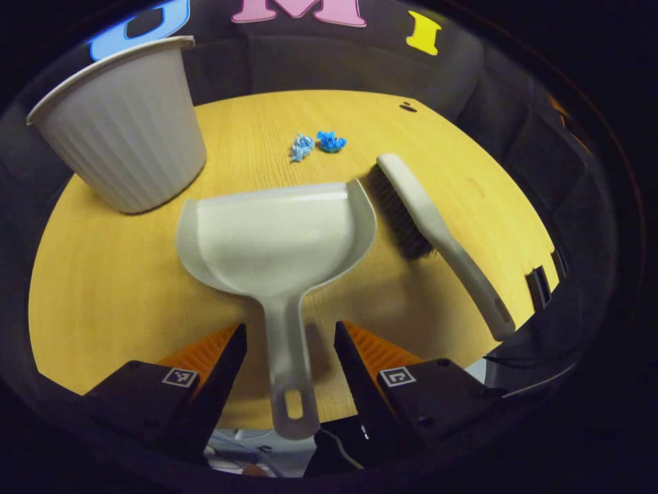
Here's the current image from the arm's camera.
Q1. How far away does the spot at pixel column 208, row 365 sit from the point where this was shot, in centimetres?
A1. 7.6 cm

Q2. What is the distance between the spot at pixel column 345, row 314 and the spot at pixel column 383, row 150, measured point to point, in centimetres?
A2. 27.4 cm

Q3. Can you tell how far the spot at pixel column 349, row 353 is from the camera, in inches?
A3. 4.3 in

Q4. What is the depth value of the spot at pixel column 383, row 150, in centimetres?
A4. 30.6 cm

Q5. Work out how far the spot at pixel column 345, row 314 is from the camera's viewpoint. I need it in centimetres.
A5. 18.6 cm

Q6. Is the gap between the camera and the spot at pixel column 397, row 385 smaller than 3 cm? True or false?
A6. False

